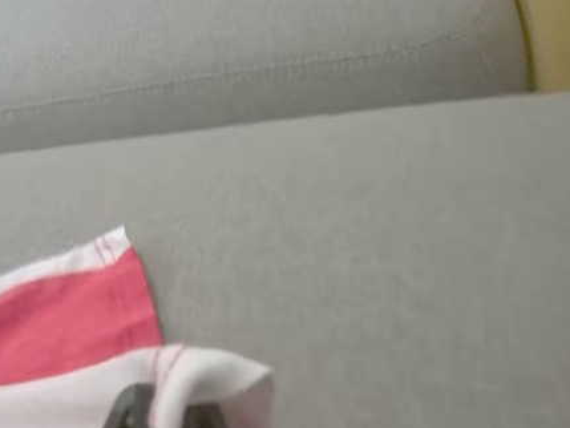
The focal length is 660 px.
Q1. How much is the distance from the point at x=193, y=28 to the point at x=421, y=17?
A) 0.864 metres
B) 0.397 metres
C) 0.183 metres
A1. C

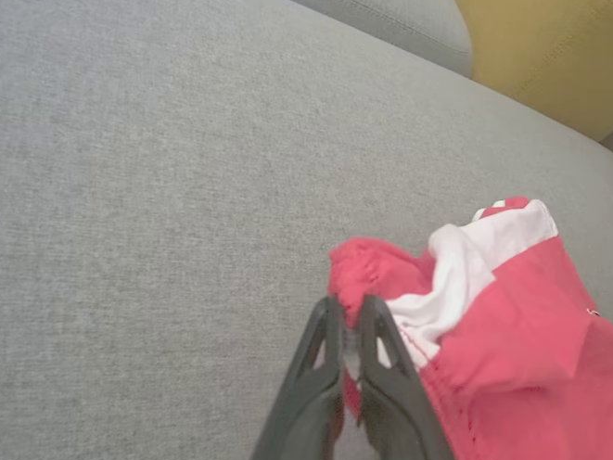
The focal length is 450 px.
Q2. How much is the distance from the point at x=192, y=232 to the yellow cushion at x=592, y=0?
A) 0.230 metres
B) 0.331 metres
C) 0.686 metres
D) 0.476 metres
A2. C

